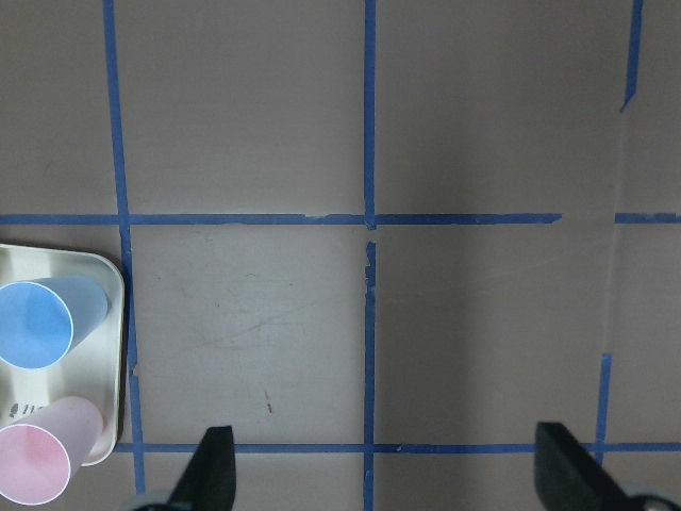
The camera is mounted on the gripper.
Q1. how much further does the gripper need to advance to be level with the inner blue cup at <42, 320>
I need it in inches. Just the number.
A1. 11.9

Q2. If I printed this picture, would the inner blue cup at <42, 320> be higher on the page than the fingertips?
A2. yes

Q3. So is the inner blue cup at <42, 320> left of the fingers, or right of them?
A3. left

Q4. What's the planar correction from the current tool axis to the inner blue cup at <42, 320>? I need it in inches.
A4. 11.7 left, 1.4 down

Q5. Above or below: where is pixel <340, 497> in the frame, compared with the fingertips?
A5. below

